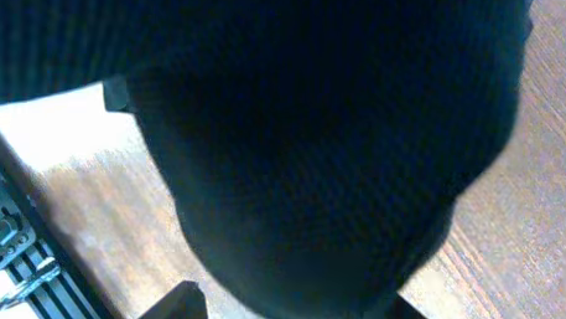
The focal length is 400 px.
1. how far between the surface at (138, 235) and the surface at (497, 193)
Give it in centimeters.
Just about 38.5 centimeters.
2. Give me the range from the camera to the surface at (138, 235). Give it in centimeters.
About 44.8 centimeters.
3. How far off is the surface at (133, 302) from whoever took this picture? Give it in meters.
Looks like 0.447 meters.
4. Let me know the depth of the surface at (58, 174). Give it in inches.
I'd say 18.1 inches.
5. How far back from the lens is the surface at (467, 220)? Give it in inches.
It's 16.1 inches away.
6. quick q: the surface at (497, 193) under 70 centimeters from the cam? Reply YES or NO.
YES
